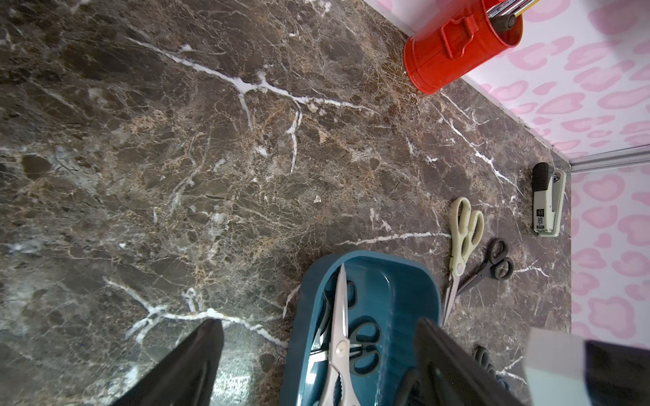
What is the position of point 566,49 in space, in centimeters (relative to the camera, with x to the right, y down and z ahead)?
(42.0, -24.1, 38.3)

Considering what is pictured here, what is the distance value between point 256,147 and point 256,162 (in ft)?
0.051

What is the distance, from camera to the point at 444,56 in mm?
311

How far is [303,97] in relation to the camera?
0.907 ft

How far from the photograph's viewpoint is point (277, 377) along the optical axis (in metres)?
0.239

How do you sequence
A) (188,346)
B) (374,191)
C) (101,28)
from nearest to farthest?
(188,346), (101,28), (374,191)

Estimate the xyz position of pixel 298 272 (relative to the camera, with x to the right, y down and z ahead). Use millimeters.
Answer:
(-22, 74, 257)

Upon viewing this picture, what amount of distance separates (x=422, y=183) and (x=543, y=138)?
487mm

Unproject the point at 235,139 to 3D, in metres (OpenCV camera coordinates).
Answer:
(-0.086, -0.061, 0.238)

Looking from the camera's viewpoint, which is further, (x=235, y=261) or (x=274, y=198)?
(x=274, y=198)

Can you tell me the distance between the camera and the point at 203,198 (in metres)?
0.220

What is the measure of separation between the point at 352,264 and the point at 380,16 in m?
0.347

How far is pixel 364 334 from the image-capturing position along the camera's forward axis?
284mm

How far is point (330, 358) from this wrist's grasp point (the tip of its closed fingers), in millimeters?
188

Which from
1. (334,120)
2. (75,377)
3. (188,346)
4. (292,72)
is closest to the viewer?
(188,346)

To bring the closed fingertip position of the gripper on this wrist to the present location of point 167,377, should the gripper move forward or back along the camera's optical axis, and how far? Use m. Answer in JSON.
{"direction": "back", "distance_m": 0.033}

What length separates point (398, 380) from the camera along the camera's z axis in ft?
0.912

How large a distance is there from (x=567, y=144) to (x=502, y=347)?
0.543m

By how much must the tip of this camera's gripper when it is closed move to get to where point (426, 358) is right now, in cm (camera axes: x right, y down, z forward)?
(4.2, 0.6, -0.7)

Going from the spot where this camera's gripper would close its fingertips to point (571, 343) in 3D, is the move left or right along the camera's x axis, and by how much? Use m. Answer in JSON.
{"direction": "right", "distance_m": 0.121}

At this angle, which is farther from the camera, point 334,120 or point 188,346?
point 334,120

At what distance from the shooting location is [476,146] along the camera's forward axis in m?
0.432

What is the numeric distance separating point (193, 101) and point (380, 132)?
23.5 centimetres

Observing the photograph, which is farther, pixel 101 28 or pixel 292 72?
pixel 292 72

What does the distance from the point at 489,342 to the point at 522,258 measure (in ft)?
0.627

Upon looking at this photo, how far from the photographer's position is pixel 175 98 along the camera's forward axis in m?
0.216

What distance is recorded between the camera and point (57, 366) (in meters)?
0.169
